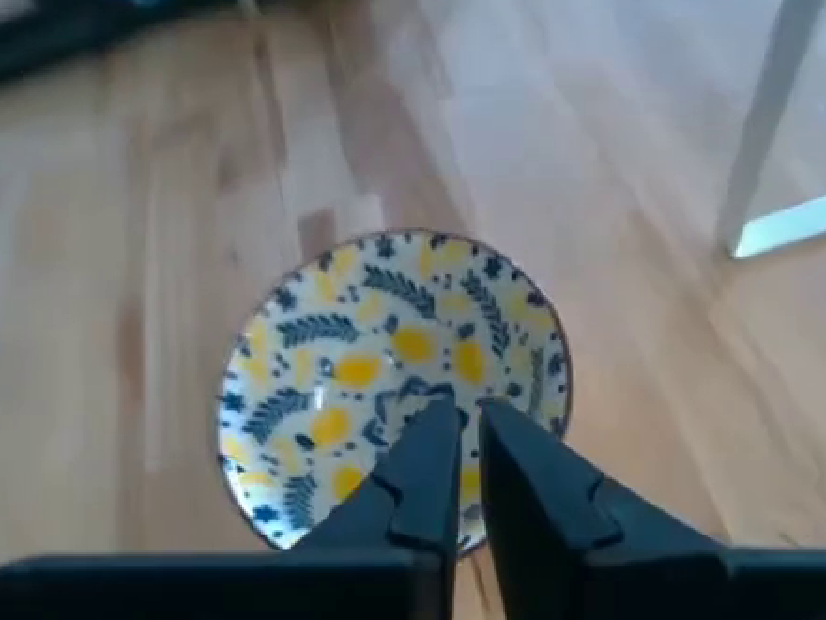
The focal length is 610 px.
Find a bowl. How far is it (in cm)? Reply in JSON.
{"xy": [410, 318], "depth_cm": 24.0}
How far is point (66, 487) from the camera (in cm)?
27.4
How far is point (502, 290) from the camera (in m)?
0.216
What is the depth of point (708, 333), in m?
0.239
